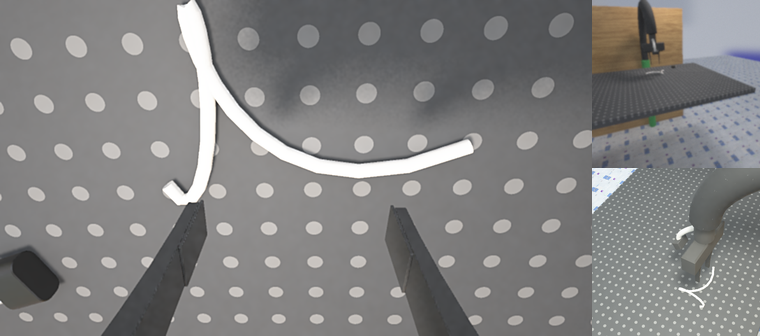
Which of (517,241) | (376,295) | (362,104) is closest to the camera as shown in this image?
(362,104)

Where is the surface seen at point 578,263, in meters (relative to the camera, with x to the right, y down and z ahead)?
(0.155, 0.052, 0.195)

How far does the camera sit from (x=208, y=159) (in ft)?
0.549

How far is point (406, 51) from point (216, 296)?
0.577ft

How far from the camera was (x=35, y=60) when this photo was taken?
0.154 m

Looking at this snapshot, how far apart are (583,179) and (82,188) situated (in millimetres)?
250

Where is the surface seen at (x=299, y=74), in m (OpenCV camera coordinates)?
(0.002, -0.040, 0.152)

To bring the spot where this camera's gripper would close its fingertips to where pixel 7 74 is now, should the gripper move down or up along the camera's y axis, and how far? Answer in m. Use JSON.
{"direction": "up", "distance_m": 0.057}

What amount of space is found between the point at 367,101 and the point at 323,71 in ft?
0.078

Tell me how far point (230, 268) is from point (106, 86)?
4.62 inches

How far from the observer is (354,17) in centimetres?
14.0

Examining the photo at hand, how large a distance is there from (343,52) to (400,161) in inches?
2.23

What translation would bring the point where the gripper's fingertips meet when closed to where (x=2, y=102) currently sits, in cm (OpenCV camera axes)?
(-13.6, -4.6, 5.7)

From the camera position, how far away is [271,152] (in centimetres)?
17.1

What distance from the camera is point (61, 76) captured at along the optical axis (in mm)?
157

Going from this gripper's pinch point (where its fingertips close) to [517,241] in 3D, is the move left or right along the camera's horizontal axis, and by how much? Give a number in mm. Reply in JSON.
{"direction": "right", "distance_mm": 118}

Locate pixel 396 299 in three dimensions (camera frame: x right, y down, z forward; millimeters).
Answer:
(61, 79, 215)

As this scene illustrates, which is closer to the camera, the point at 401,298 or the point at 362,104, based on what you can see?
the point at 362,104

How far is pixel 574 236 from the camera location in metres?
0.186

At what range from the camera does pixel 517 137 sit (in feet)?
0.528

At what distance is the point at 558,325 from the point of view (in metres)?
0.220

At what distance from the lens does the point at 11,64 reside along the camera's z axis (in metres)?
0.155

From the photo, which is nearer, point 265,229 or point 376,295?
point 265,229

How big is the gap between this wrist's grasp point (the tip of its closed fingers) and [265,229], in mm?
89

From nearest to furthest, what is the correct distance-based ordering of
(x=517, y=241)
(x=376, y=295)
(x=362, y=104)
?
(x=362, y=104), (x=517, y=241), (x=376, y=295)

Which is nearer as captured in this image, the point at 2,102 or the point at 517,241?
the point at 2,102

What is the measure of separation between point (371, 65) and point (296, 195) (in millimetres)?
73
